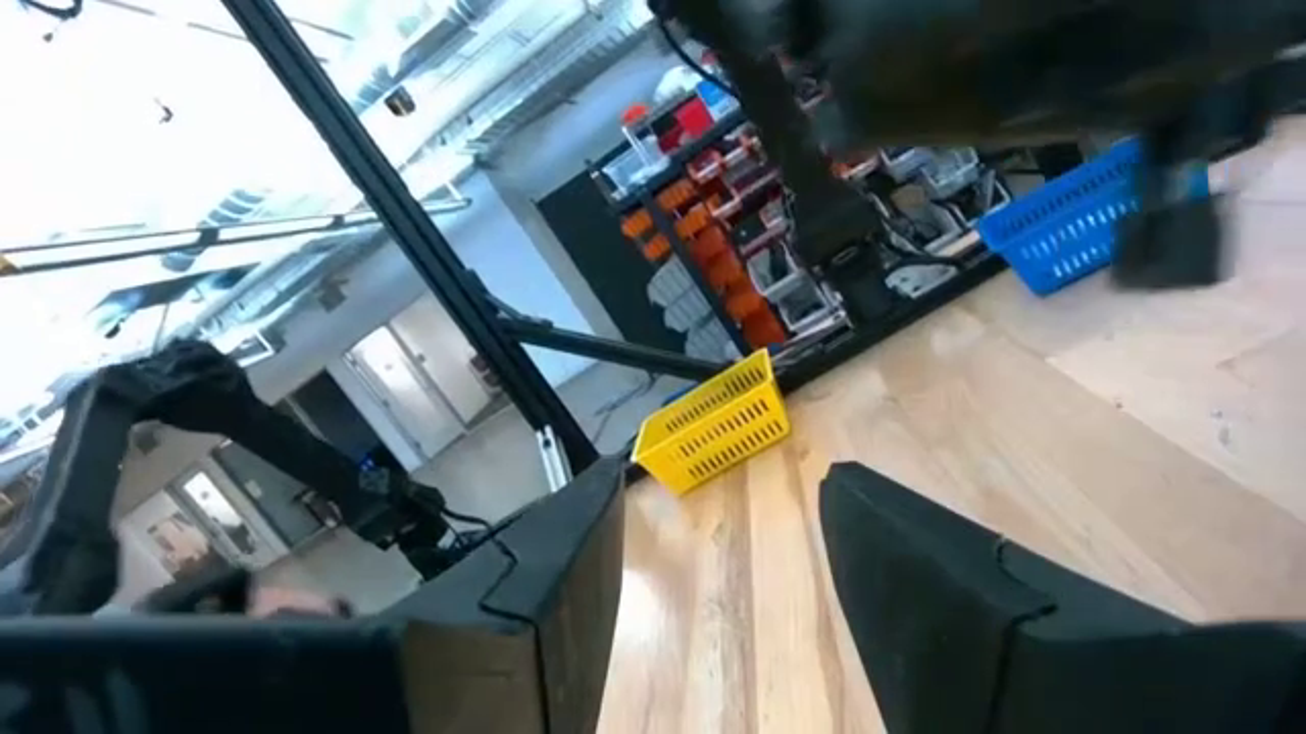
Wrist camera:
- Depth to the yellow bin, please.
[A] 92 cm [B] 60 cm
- B
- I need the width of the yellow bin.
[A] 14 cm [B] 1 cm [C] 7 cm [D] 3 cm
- A
